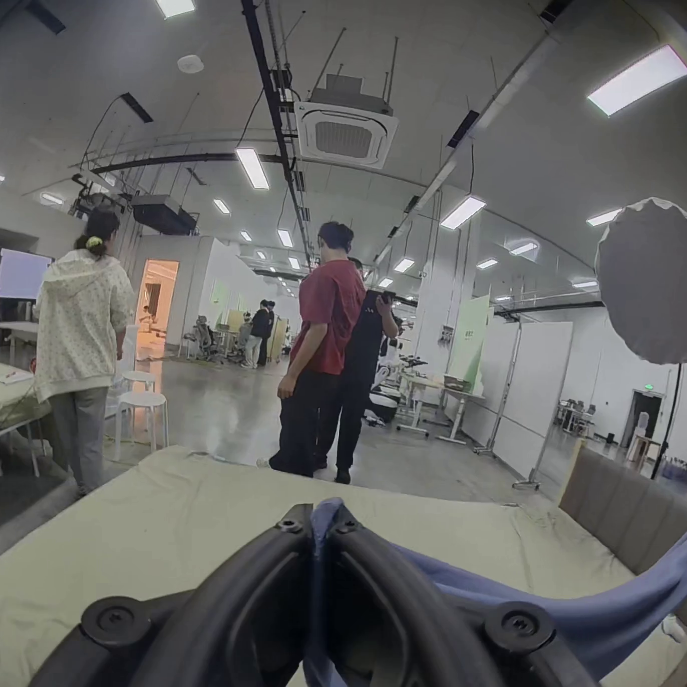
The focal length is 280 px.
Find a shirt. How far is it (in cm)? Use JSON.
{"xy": [332, 292], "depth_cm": 133.5}
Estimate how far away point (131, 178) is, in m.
4.765
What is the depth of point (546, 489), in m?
2.401
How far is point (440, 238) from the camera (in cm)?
565.3
